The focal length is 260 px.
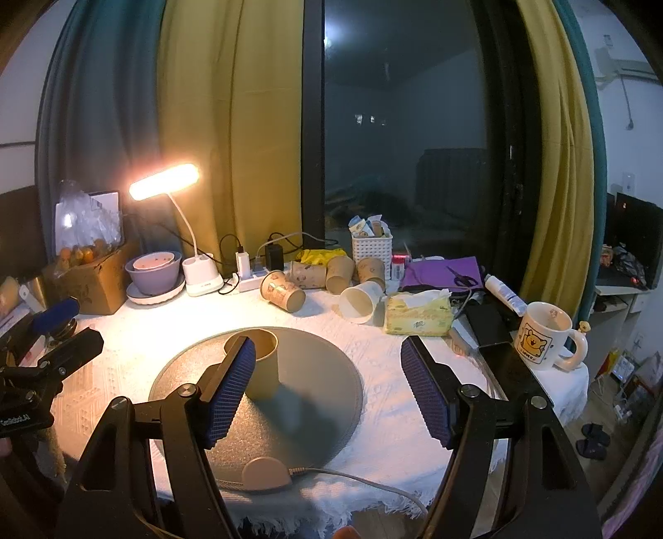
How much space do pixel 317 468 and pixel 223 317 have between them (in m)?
0.384

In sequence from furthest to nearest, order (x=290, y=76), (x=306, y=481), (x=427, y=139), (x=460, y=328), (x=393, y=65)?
1. (x=427, y=139)
2. (x=393, y=65)
3. (x=290, y=76)
4. (x=460, y=328)
5. (x=306, y=481)

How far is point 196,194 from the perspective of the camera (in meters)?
0.562

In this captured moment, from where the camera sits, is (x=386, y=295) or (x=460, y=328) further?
(x=386, y=295)

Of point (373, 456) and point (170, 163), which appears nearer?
point (373, 456)

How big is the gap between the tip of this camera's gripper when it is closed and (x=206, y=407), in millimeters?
75

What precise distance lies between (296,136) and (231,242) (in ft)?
1.082

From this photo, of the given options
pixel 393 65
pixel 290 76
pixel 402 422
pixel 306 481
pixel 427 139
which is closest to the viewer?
pixel 306 481

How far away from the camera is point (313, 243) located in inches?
29.42

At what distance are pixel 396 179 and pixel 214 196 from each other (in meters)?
0.566

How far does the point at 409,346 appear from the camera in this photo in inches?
4.15

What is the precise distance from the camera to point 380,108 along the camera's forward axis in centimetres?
68.2

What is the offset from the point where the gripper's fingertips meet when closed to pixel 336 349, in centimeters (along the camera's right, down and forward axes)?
(1.3, 9.4, 28.3)

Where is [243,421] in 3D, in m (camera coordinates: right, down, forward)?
(-0.108, 0.191, 0.270)

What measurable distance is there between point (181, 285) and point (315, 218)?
0.423m

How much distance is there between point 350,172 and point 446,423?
75.1 cm

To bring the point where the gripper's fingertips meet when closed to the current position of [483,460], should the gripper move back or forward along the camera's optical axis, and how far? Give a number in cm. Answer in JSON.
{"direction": "back", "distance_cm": 8.8}

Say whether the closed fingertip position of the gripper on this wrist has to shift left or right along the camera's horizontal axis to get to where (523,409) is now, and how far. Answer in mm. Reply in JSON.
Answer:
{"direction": "right", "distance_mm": 66}

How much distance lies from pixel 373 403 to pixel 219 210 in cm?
57.8

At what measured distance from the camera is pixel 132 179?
551 millimetres

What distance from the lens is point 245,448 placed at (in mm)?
232

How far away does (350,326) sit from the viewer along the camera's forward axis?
0.481 metres

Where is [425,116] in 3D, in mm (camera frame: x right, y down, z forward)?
(345, -547, 740)

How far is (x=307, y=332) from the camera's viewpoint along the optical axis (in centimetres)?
46.1

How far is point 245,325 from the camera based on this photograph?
1.595ft

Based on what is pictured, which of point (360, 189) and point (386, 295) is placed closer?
point (386, 295)

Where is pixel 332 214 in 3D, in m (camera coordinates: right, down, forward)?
(0.015, -0.170, 0.761)
